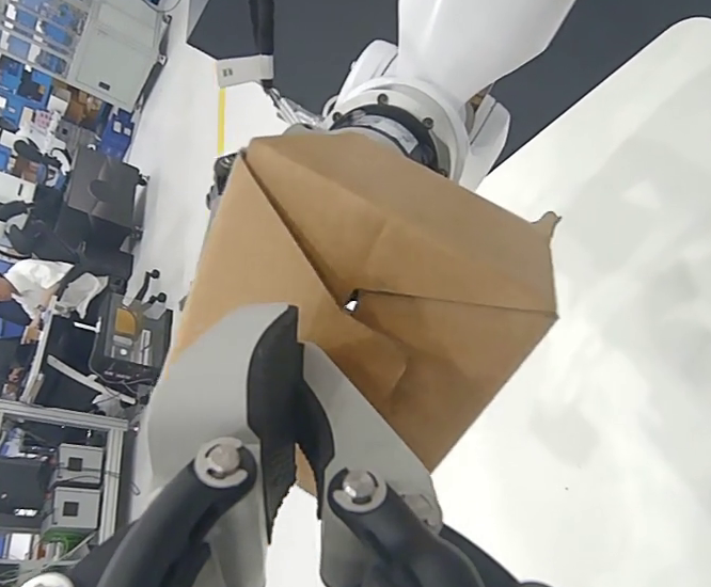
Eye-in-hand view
pixel (245, 135) → the brown cardboard carton at (392, 253) length ... 314.8 centimetres
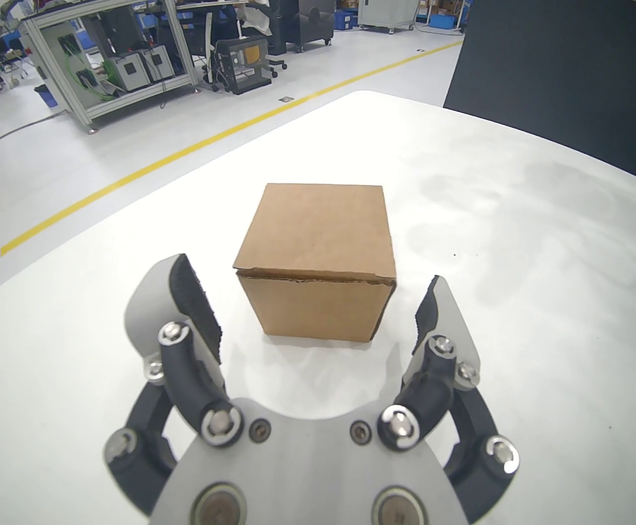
the closed carton at (318, 264) → pixel (59, 352) length ... 24.2 centimetres
